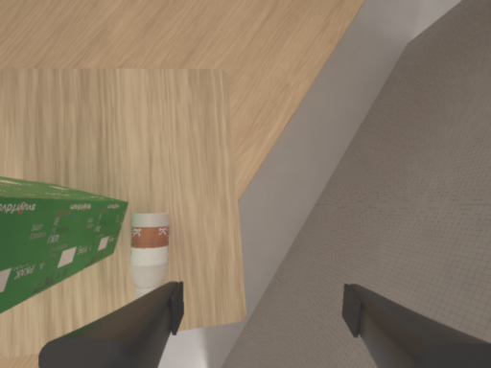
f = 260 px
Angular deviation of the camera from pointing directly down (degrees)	10°
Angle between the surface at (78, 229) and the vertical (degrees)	0°
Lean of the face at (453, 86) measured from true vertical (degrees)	0°
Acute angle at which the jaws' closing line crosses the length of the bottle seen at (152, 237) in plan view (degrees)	89°
